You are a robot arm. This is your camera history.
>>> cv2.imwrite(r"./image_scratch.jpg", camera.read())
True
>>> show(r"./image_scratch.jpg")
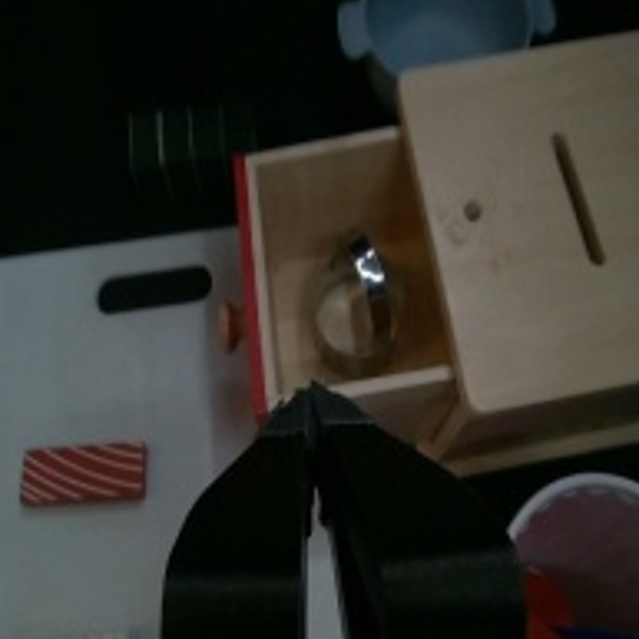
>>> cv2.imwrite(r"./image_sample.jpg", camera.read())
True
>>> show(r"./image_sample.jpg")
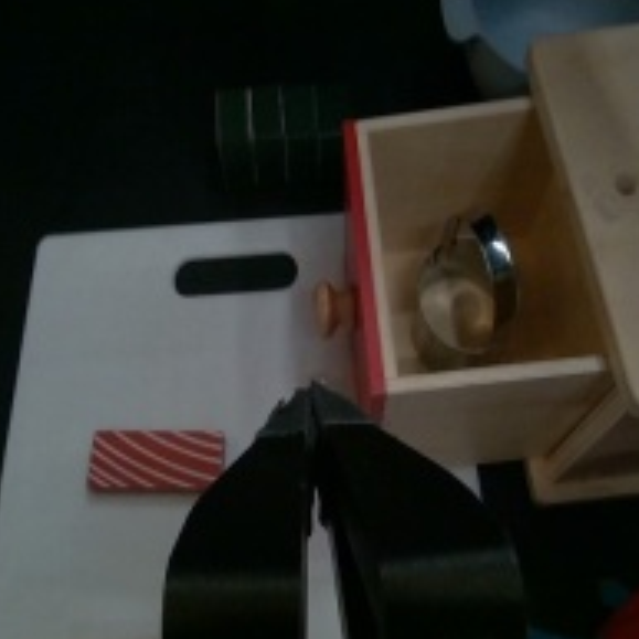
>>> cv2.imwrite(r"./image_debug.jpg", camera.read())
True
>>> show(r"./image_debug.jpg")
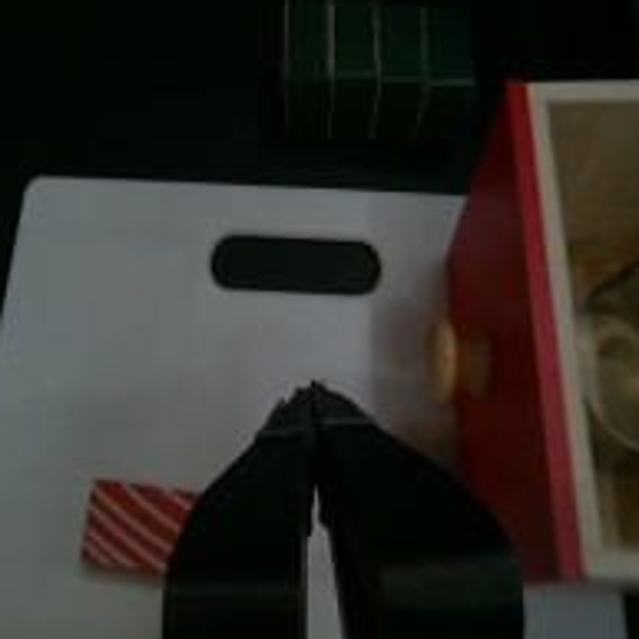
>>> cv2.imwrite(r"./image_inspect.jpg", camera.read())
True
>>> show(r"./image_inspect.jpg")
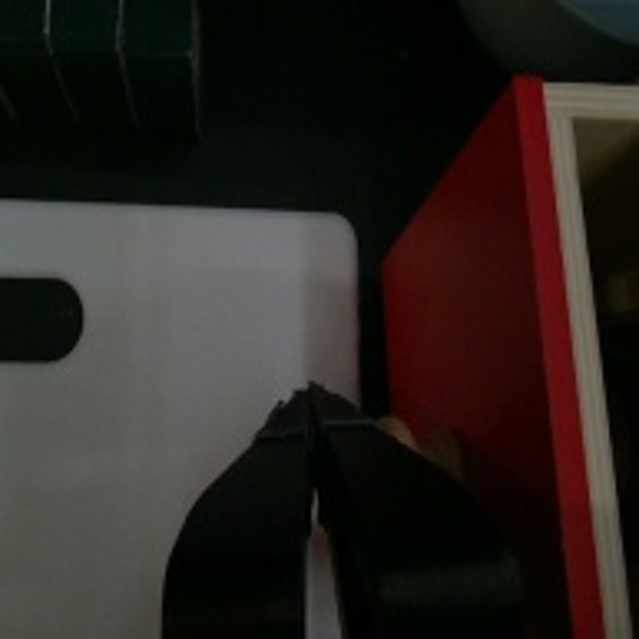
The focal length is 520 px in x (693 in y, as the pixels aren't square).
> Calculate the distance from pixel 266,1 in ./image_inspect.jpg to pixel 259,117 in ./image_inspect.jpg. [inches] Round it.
2 inches
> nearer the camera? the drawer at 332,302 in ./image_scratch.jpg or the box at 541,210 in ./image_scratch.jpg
the box
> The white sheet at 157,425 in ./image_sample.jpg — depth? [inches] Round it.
13 inches
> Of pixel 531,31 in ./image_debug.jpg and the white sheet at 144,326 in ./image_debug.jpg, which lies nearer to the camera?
the white sheet at 144,326 in ./image_debug.jpg
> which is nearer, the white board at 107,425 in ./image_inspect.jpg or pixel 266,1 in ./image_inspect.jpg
the white board at 107,425 in ./image_inspect.jpg
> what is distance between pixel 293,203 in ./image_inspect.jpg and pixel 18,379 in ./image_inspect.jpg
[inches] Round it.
4 inches
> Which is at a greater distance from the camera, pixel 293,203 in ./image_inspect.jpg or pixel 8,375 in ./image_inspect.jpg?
pixel 293,203 in ./image_inspect.jpg
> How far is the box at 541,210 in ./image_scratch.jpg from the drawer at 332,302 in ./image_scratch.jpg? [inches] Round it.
5 inches
